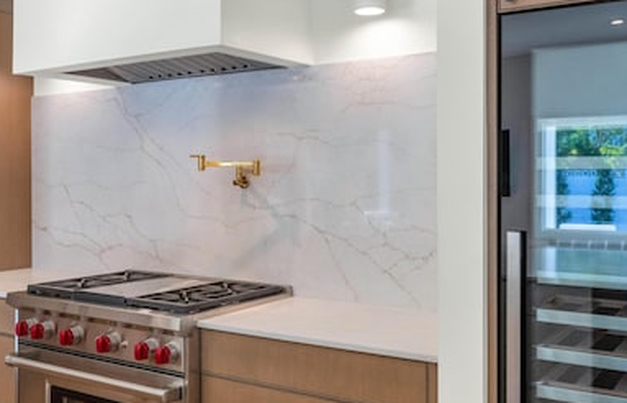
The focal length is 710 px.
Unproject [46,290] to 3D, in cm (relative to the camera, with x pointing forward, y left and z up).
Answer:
(270, 103, -35)

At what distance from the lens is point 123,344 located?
2.43m

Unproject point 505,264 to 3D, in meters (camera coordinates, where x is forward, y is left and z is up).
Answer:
(1.75, -0.46, -0.15)

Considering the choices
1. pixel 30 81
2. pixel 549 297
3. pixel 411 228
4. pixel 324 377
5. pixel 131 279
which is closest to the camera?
pixel 549 297

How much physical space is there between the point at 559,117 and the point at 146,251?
2.10 meters

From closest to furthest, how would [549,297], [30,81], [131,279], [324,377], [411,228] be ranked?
[549,297], [324,377], [411,228], [131,279], [30,81]

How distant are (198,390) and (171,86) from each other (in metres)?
1.43

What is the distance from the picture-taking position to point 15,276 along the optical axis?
3.38 meters

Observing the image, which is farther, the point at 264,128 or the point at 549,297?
the point at 264,128

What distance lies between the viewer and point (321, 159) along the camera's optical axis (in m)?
2.75

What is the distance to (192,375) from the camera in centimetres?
232

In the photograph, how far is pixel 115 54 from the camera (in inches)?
103

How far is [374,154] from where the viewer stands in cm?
263

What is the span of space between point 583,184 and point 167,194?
1966 millimetres

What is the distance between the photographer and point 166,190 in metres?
3.19

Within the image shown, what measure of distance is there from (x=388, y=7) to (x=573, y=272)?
1296 millimetres

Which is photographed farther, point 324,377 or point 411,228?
point 411,228

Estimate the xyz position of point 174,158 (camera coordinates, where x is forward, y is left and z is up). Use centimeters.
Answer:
(317, 62, 19)

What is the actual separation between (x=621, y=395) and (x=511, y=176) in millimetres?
556

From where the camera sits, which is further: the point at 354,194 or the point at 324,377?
the point at 354,194

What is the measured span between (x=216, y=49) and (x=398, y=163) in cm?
75

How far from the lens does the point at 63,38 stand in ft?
9.12

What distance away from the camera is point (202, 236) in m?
3.08
